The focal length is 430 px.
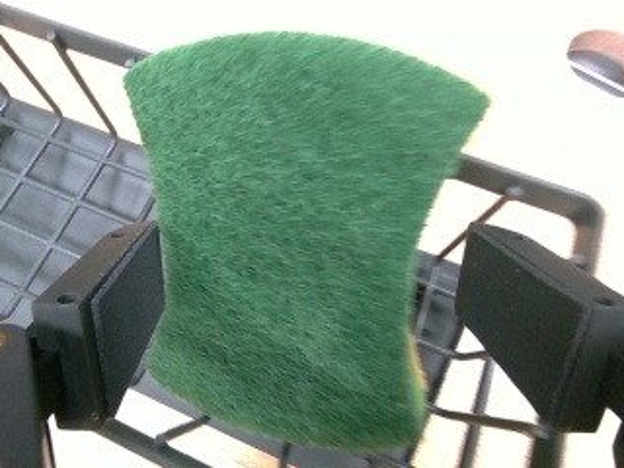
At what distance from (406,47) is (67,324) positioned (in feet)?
0.80

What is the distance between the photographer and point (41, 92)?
155 millimetres

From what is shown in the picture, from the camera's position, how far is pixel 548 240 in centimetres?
21.6

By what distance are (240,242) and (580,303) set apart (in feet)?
0.21

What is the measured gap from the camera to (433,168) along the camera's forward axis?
0.09 metres

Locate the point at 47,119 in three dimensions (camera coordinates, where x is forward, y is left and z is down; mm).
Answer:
(178, 117, -51)

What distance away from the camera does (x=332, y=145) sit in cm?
8.7

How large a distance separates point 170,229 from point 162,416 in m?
0.13

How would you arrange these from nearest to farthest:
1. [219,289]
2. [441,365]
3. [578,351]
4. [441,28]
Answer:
[578,351], [219,289], [441,365], [441,28]

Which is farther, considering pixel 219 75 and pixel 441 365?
pixel 441 365

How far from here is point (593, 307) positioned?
6.6cm

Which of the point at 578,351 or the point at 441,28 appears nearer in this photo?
the point at 578,351

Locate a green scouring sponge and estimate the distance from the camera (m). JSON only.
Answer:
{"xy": [293, 242], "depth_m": 0.094}

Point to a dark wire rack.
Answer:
(10, 205)

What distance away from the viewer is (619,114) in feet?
0.80

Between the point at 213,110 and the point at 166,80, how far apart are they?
11mm

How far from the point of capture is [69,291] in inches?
2.42

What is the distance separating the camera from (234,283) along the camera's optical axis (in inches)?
3.91

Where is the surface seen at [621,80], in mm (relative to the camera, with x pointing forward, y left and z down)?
(261, -179, -89)
